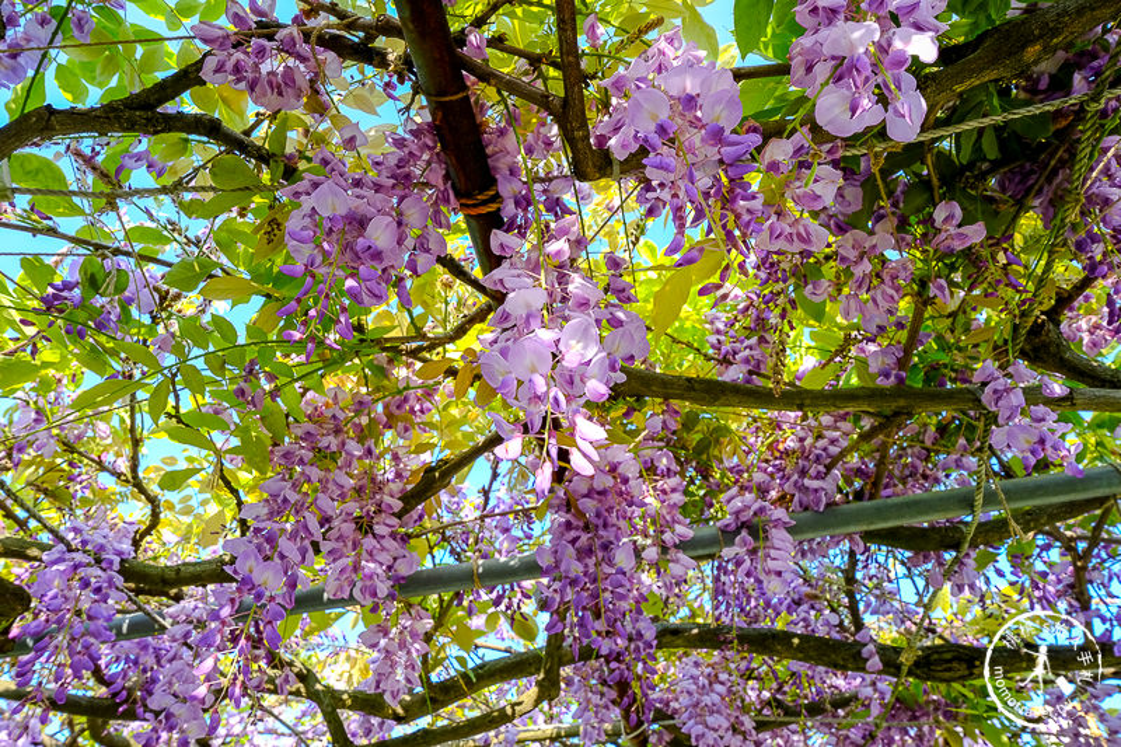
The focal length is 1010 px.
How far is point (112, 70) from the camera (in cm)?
89.7
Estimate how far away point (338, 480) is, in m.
1.00
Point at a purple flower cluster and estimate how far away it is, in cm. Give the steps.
Pixel: (339, 524)
Edges: (337, 390), (367, 687)
Size in pixels = sqrt((367 - 337)**2 + (687 - 390)**2) = 299 px
Physical size ~ 30.0 cm
Distance from the camera = focal length * physical size / size in pixels = 1010 * 30.0 / 299 = 101.3 cm
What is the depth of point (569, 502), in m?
0.96
